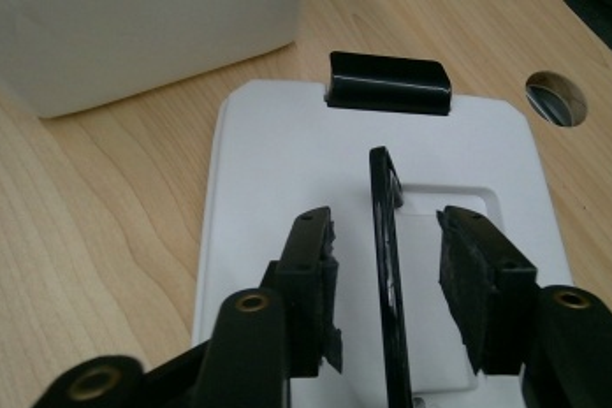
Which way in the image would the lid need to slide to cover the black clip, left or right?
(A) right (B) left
A
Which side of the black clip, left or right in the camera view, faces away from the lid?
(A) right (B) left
A
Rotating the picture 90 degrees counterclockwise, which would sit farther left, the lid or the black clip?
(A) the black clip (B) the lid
A
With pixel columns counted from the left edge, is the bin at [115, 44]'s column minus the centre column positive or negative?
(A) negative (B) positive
A
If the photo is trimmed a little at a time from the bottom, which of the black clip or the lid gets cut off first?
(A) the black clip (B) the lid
B
